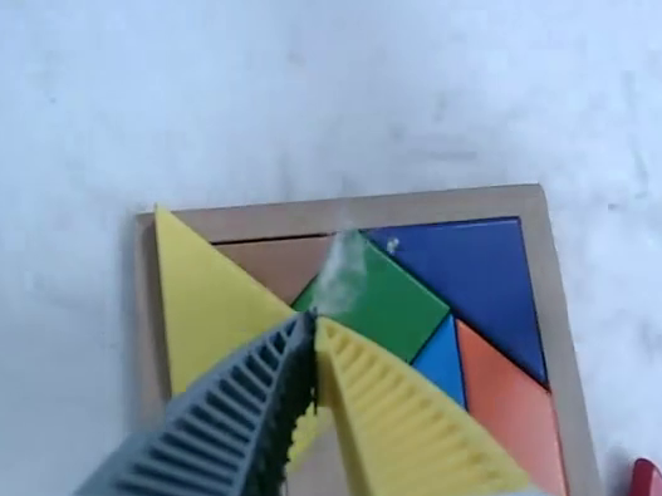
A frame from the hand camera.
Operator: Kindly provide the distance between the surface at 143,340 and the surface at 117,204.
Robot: approx 3.7cm
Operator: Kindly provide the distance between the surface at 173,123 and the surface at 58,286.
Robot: approx 5.1cm
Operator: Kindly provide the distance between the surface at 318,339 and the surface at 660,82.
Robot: approx 13.1cm
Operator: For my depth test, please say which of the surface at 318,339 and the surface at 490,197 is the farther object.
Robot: It would be the surface at 490,197.
